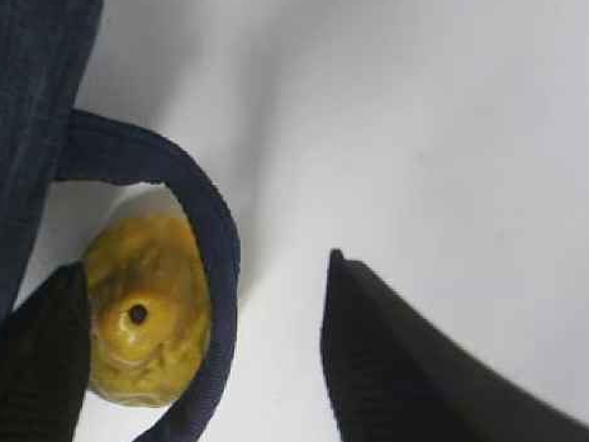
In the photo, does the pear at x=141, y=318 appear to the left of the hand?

Yes.

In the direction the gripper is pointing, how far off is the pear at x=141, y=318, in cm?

Approximately 6 cm.

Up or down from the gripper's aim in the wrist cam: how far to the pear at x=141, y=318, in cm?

Nudge it 5 cm down.

